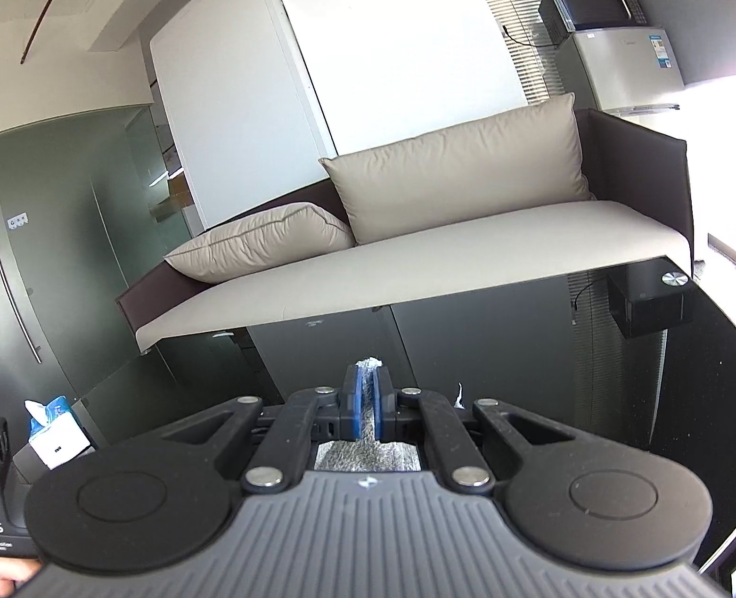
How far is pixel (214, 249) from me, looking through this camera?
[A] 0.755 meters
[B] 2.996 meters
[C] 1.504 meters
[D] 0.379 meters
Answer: [C]
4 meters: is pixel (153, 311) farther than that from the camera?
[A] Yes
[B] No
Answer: [B]
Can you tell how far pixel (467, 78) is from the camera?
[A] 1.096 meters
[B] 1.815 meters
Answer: [A]
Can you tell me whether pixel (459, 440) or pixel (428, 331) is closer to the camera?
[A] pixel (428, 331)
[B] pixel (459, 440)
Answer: [B]
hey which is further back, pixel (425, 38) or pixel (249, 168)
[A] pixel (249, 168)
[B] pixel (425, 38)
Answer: [A]
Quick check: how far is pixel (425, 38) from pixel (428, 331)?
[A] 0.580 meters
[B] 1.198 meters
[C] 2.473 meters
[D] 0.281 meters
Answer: [B]
